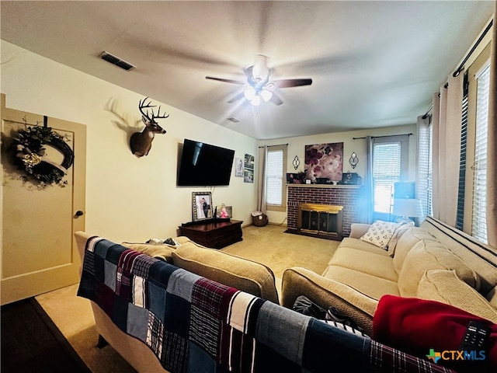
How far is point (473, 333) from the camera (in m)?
0.516
